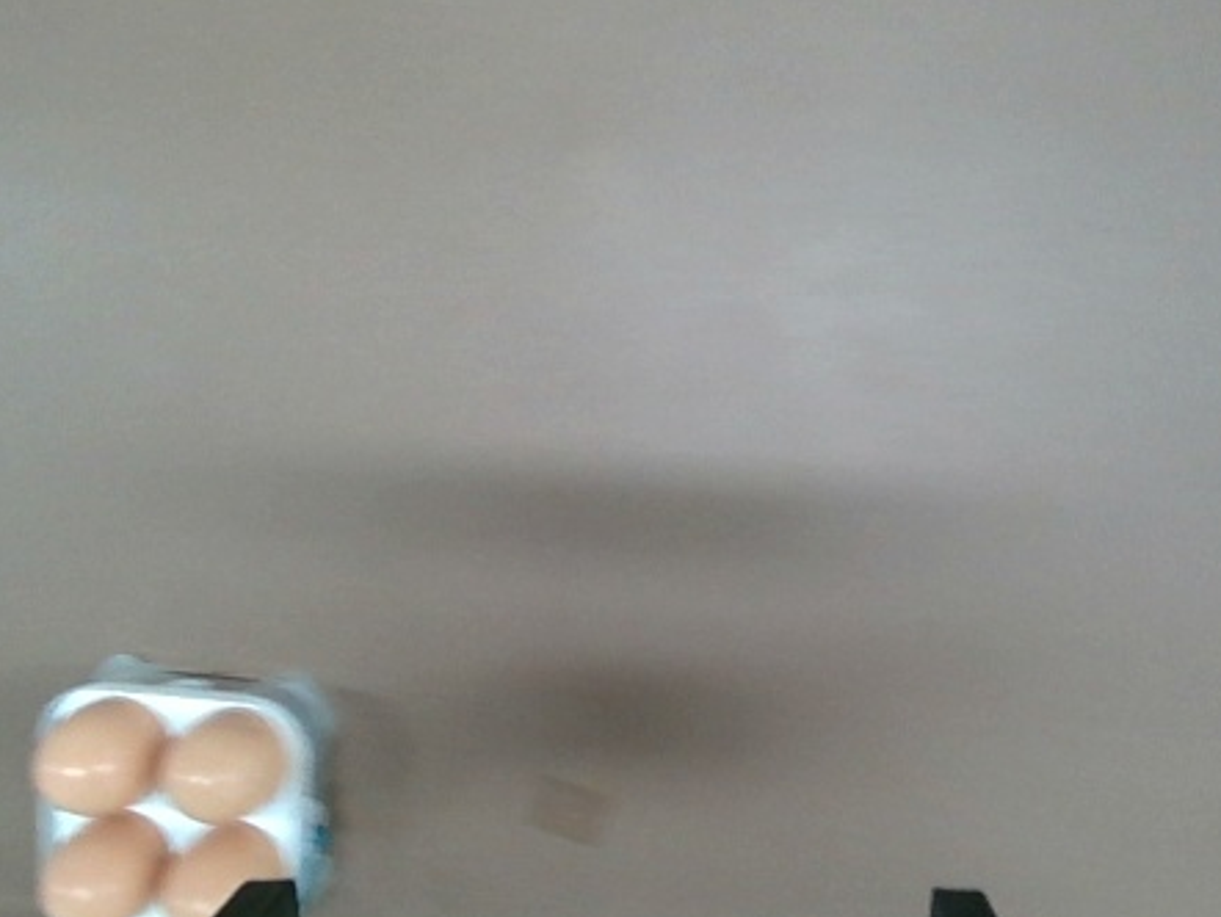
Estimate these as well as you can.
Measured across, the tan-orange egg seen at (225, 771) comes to 42 mm.
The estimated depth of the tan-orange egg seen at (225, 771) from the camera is 390 mm.
